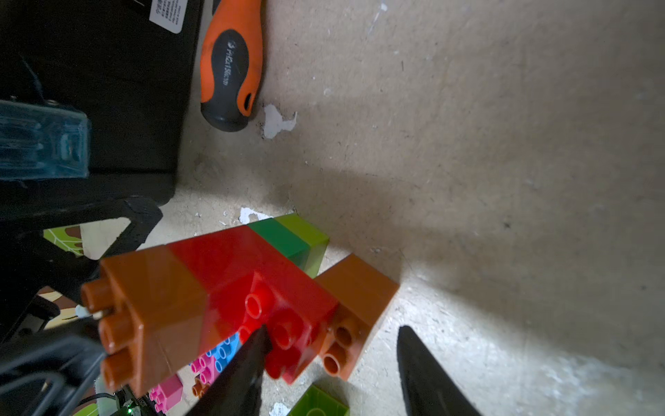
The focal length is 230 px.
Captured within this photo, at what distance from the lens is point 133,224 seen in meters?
0.136

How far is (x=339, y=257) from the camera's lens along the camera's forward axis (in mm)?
142

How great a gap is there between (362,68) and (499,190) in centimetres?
8.4

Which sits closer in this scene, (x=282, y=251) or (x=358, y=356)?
(x=358, y=356)

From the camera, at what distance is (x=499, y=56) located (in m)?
0.091

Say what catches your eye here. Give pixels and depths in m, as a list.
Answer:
- orange-brown brick (143, 317): 0.068 m
- long red brick (229, 259): 0.100 m

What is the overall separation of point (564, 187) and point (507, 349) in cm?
6.7

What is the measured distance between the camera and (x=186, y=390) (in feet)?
0.956

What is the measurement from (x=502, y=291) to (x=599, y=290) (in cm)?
2.9

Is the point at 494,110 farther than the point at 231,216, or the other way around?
the point at 231,216

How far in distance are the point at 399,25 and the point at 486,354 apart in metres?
0.146

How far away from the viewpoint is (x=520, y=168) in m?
0.092

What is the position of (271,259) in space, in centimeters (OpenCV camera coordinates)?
(-2.7, 2.3, 10.8)

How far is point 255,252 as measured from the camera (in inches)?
4.28

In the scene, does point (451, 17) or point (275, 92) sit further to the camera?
point (275, 92)

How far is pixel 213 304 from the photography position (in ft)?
0.278

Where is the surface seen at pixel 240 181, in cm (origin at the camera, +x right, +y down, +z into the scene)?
(-7.1, -1.8, 18.4)

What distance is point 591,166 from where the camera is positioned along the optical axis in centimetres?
8.1
